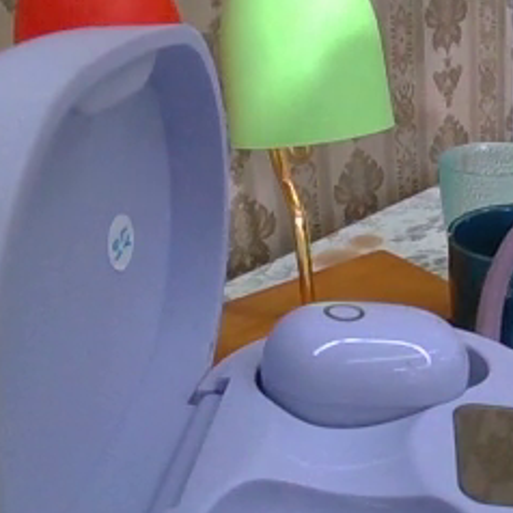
To reach the cup in this image, which way should the purple earbud go vertically?
a. down b. up
b
Compared to the purple earbud, does the cup lie to the left or the right in this wrist-camera image?
a. right b. left
a
Relative to the cup, is the purple earbud farther from or closer to the camera?
a. farther b. closer
b
